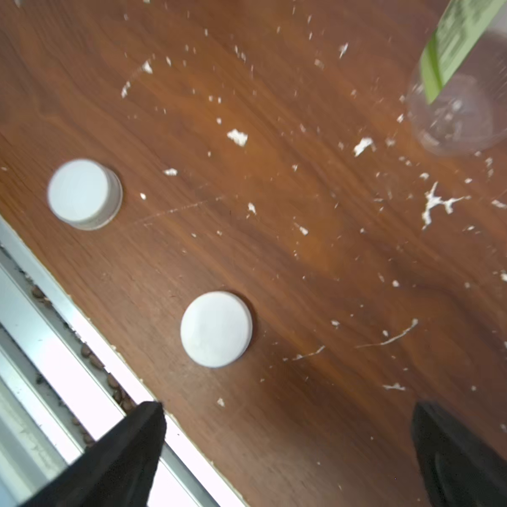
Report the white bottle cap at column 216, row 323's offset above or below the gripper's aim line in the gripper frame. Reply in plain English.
Move 22 mm down.

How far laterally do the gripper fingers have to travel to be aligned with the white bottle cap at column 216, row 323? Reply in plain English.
Estimate: 37 mm to the left.

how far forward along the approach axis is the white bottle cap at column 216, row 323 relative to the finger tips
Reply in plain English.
Approx. 72 mm.

